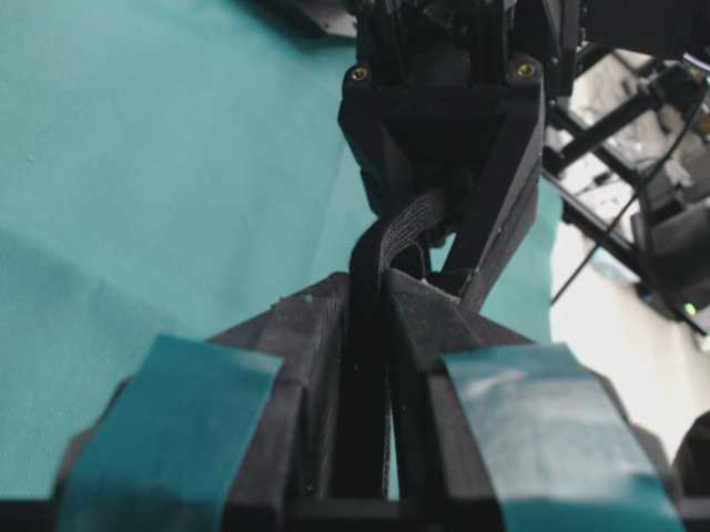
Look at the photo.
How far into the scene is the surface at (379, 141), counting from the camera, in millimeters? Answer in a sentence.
The z-distance from the camera to the surface at (379, 141) is 226 mm.
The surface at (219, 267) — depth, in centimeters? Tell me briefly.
The surface at (219, 267) sits 38.0 cm from the camera.
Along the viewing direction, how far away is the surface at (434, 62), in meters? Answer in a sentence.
The estimated depth of the surface at (434, 62) from the camera is 0.235 m.
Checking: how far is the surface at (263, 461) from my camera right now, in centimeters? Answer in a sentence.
The range from the camera to the surface at (263, 461) is 7.0 cm.
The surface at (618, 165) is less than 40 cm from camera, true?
no
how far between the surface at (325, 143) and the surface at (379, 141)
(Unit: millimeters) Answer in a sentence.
The direct distance between the surface at (325, 143) and the surface at (379, 141) works out to 282 mm.
